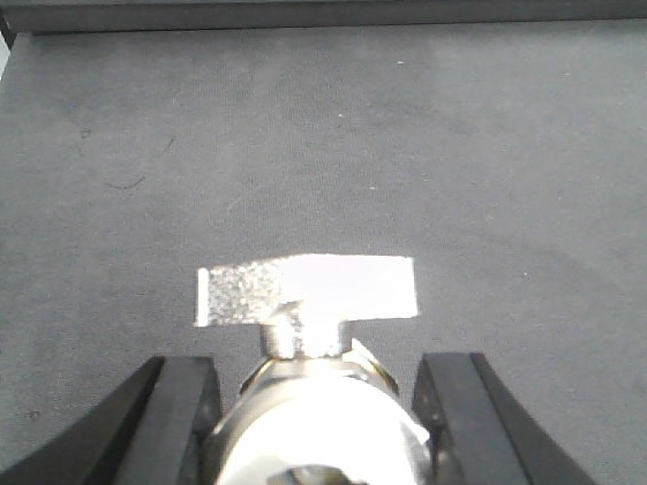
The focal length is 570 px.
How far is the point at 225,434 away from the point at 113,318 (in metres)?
0.446

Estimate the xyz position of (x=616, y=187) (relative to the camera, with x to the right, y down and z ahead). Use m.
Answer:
(0.317, -0.060, 0.627)

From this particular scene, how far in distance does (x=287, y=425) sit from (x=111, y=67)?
27.99 inches

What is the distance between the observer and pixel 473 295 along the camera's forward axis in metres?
0.540

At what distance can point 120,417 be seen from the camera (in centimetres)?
9.2

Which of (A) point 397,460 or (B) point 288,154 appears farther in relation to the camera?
(B) point 288,154

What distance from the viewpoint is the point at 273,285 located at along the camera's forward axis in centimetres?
11.6

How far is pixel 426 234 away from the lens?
580 millimetres

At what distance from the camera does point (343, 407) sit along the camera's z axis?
0.330ft

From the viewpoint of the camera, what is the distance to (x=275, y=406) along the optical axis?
100mm

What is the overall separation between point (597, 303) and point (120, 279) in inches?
17.61

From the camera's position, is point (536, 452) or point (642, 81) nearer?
point (536, 452)

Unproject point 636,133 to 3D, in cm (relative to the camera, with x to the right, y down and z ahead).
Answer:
(36.6, -12.9, 67.8)

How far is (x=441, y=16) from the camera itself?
73.9cm

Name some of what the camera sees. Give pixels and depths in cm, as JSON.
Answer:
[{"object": "conveyor", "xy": [322, 141], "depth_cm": 65.0}, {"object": "valve", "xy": [314, 456], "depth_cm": 9.6}]

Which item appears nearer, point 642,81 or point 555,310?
point 555,310

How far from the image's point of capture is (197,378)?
106 mm

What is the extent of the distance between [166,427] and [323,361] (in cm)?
3.2
